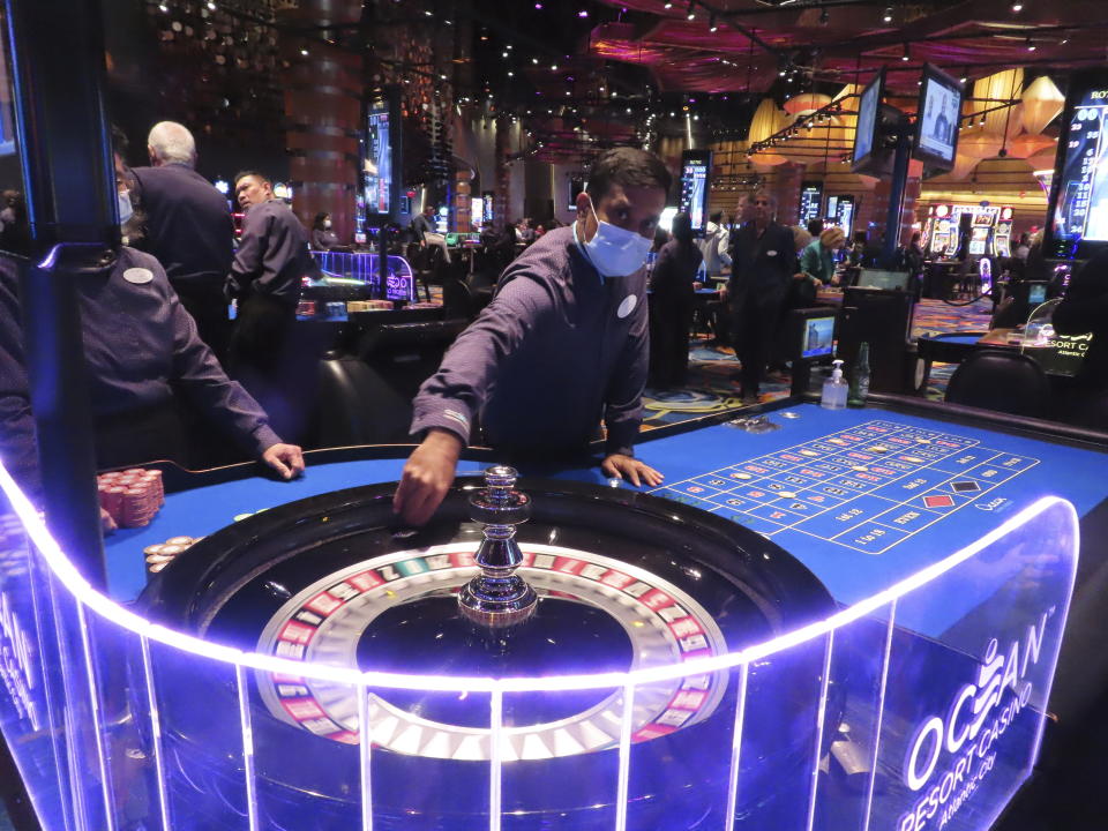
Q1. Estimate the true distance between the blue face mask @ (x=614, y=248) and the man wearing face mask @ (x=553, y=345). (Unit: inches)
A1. 8.5

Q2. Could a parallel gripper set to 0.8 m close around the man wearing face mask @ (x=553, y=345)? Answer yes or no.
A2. yes

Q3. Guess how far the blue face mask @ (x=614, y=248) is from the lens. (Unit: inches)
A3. 72.4

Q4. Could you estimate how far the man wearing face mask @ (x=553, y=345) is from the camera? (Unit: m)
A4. 1.903

